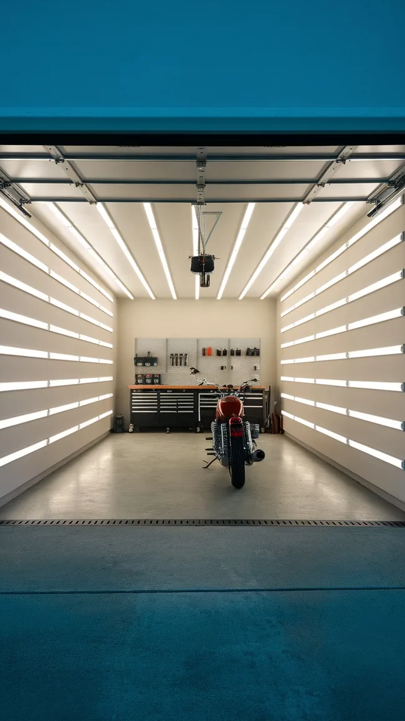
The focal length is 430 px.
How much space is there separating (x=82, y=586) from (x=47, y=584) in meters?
0.20

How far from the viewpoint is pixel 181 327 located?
10132 millimetres

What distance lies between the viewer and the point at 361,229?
4.91m

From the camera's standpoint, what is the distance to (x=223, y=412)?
5073mm

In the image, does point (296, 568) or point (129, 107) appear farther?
point (296, 568)

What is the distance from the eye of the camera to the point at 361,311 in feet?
15.8

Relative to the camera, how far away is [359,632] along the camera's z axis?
1.92 m

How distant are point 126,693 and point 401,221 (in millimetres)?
4004

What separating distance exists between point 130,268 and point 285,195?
143 inches

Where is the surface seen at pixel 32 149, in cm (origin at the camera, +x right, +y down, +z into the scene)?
(-130, -162, 331)

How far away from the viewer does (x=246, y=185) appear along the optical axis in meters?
4.05

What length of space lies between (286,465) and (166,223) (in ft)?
11.4

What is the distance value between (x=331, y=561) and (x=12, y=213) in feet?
13.5

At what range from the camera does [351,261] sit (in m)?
5.20

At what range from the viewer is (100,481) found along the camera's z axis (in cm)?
485

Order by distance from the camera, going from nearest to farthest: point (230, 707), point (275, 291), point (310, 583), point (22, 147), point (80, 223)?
1. point (230, 707)
2. point (310, 583)
3. point (22, 147)
4. point (80, 223)
5. point (275, 291)

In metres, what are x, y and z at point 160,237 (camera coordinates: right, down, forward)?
(-0.55, -1.60, 5.63)

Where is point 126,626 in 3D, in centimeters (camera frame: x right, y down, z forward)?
(-35, 121, 195)

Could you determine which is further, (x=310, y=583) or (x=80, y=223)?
(x=80, y=223)

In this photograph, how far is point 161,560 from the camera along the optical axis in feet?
8.79

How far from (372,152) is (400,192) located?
74 cm

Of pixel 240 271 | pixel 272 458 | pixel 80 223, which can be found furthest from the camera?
pixel 240 271
